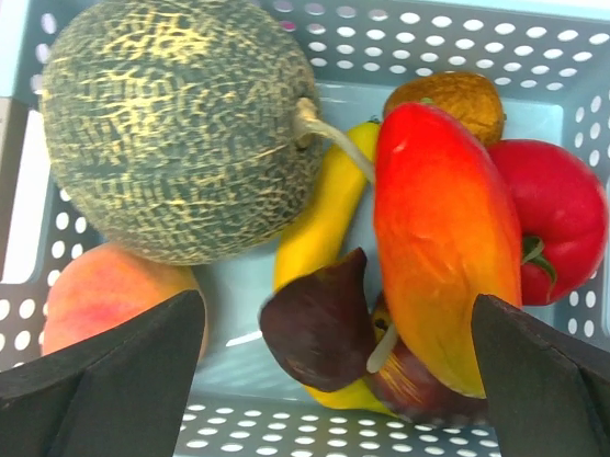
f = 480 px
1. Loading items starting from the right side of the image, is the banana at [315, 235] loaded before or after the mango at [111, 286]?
before
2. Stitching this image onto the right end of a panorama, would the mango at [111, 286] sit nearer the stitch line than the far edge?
yes
